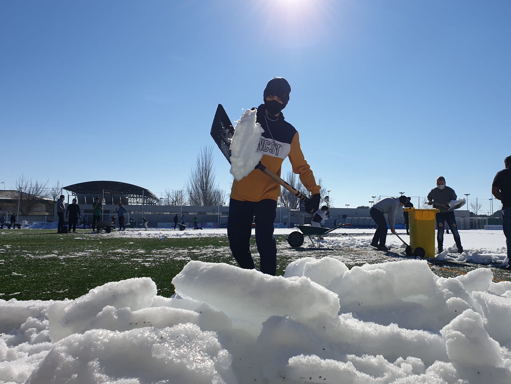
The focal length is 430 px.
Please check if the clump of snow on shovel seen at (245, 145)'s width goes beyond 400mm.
no

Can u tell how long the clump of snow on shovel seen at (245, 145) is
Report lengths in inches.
24.6in

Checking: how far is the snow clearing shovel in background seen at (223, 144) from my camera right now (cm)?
424.0cm

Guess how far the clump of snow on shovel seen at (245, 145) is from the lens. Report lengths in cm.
378.3cm

